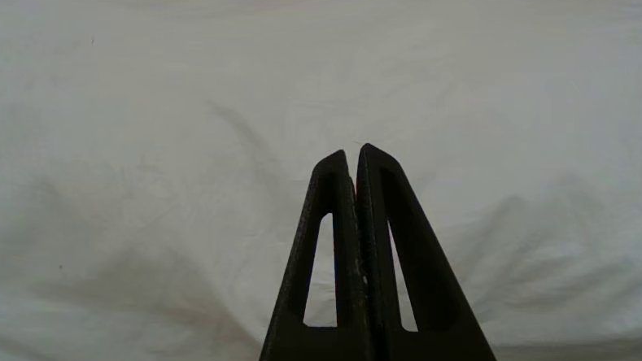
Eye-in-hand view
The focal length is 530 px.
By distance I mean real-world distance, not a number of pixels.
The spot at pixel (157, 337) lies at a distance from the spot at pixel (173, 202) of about 12 cm.
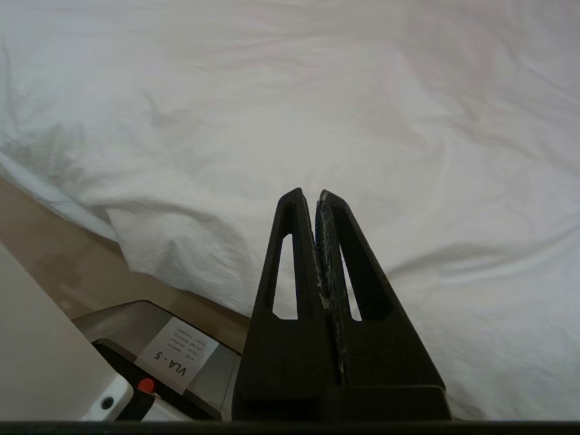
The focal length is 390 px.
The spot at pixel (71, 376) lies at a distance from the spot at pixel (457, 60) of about 62 cm.
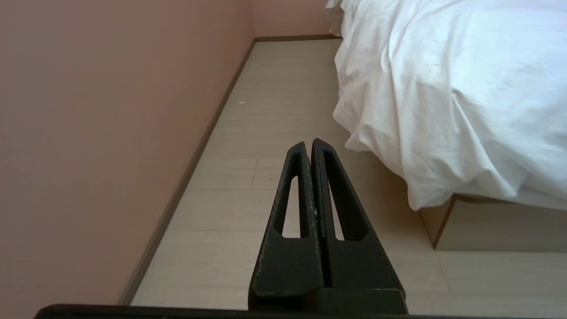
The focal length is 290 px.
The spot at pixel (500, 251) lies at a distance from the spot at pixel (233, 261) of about 81 cm.
